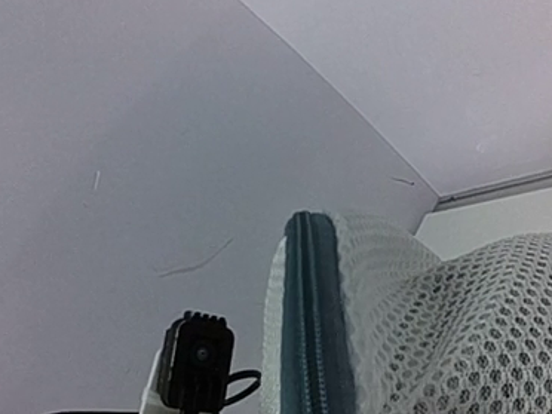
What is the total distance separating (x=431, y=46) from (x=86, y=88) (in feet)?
1.582

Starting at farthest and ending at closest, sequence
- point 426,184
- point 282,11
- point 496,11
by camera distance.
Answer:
1. point 426,184
2. point 282,11
3. point 496,11

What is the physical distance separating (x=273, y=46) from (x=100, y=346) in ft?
1.758

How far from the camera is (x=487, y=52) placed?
2.001 ft

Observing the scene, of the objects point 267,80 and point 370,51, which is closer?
point 370,51

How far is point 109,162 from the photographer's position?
673 mm

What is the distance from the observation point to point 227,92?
0.769m

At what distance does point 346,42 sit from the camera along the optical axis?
2.488 feet

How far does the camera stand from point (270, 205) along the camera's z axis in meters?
0.762

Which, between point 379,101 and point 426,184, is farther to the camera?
point 426,184

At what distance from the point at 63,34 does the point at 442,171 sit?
2.142 ft

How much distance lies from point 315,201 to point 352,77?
213 mm

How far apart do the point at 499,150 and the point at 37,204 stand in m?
0.667

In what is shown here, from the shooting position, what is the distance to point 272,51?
0.818m

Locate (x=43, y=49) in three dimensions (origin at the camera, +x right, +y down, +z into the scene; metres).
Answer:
(-0.332, -0.227, 0.659)

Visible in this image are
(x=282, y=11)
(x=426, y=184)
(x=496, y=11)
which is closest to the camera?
(x=496, y=11)

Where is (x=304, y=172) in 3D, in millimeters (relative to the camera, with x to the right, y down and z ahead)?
(45, -53, 798)

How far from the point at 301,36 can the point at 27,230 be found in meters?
0.512

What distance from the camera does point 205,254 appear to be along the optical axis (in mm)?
706

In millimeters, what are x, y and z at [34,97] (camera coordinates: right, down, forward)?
(-332, -155, 643)

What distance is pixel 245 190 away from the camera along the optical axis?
0.751m

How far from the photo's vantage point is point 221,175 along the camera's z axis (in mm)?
738

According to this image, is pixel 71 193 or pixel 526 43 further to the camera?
pixel 71 193
